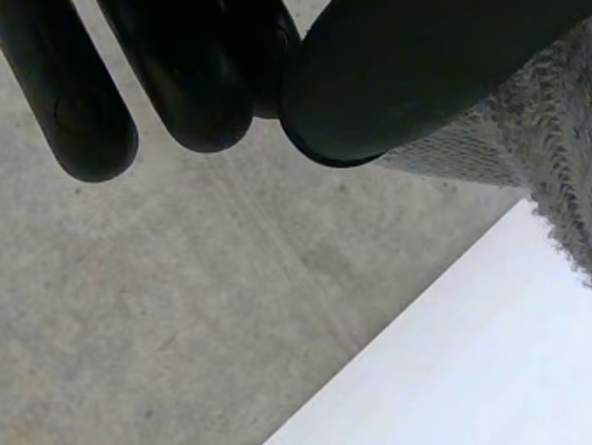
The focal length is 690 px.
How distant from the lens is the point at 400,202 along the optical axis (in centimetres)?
80.4

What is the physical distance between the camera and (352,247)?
0.78 m

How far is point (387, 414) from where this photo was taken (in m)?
0.62

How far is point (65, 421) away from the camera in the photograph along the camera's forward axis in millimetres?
663

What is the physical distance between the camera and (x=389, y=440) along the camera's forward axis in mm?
583

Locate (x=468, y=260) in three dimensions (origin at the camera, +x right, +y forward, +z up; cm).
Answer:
(19.6, 79.2, -4.2)

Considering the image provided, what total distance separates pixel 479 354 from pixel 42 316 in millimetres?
401

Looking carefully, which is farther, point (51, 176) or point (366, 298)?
point (366, 298)

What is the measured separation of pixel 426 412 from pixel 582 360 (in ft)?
0.45

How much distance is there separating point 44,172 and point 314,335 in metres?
0.33

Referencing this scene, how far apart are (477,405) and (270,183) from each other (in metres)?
0.32

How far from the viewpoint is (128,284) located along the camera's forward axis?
2.263 feet

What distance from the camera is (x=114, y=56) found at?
2.284 ft

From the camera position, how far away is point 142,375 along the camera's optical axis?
690mm

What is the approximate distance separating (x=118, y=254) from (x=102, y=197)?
0.06 meters

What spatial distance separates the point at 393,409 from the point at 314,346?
0.501ft

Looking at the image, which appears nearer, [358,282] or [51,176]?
[51,176]

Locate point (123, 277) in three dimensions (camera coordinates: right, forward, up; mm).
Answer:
(-171, 689, -54)

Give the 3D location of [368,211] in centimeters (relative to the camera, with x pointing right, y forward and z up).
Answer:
(8.3, 78.9, 1.4)

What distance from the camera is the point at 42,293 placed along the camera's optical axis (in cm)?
66.1
